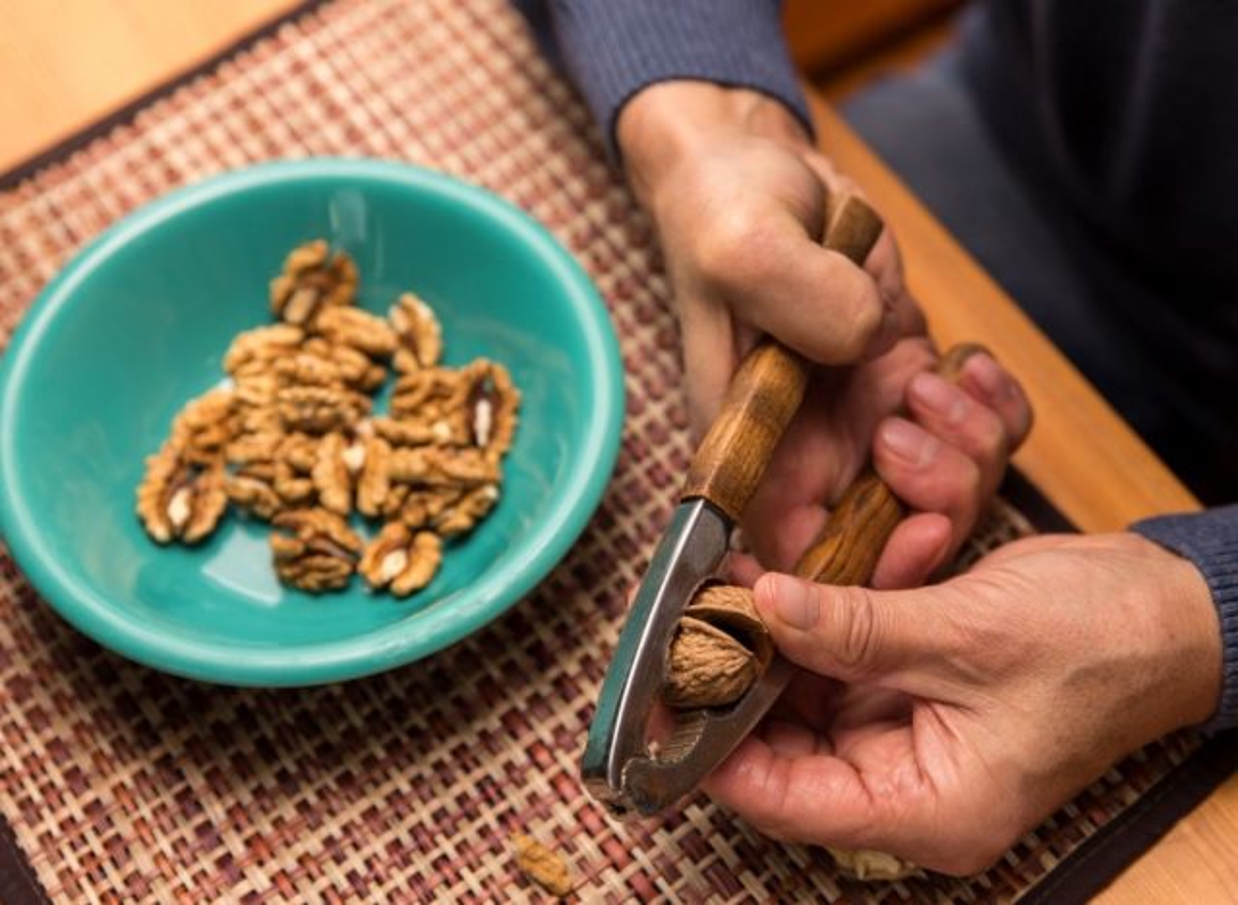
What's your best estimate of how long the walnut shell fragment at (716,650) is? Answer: 3.5 cm.
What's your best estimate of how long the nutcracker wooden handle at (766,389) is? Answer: 9.5 cm.
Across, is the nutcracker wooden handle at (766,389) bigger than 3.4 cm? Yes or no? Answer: No.
